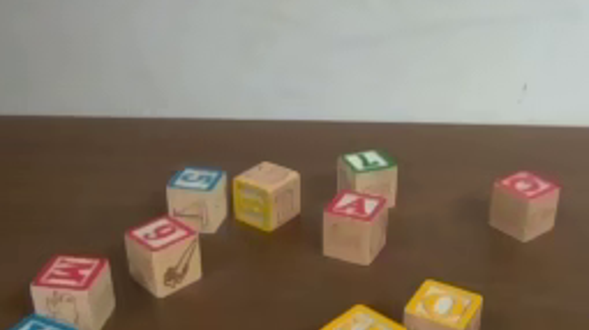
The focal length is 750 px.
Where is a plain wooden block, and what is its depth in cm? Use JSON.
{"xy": [165, 266], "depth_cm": 39.7}
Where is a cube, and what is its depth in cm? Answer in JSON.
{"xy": [442, 310], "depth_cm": 35.0}
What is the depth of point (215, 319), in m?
0.39
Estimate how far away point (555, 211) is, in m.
0.47
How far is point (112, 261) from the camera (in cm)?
43.2
